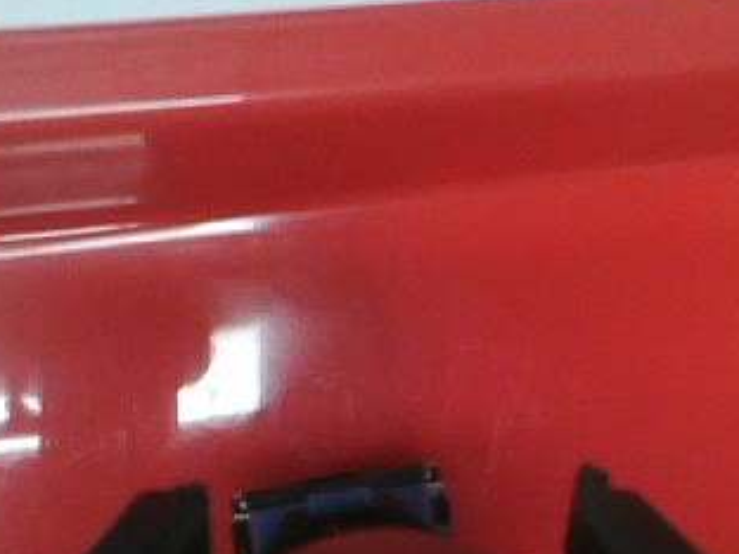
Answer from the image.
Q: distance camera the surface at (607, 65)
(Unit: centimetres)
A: The surface at (607, 65) sits about 17.5 cm away.
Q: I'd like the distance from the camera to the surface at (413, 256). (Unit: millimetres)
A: Approximately 196 mm.
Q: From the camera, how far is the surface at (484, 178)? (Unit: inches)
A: It's about 7.7 in away.
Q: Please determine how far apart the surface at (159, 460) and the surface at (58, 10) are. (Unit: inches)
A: It's about 2.9 in.
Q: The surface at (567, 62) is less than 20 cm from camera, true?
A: yes
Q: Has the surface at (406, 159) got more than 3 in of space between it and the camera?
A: yes
